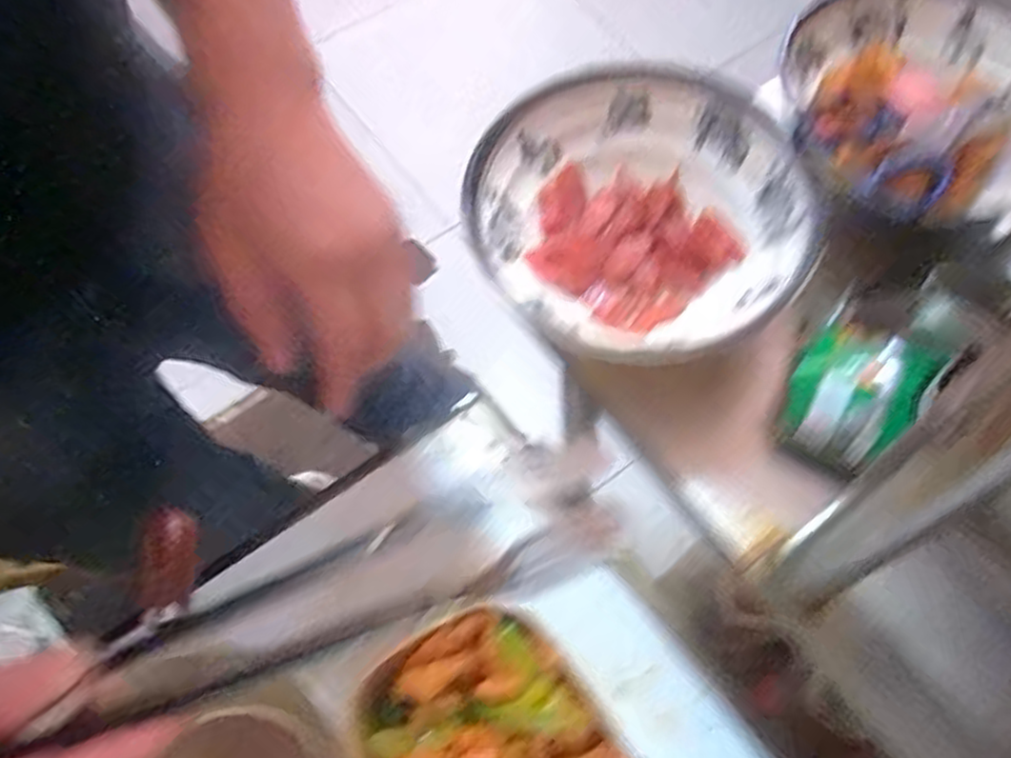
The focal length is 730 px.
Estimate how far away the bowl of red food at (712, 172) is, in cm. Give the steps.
Opposite edges: (460, 210), (822, 210)
Real size ≈ 23.2 cm
Size in the image = 822 - 460 = 362 px
Distance = focal length × real size / size in the image = 730 × 23.2 / 362 = 46.8 cm
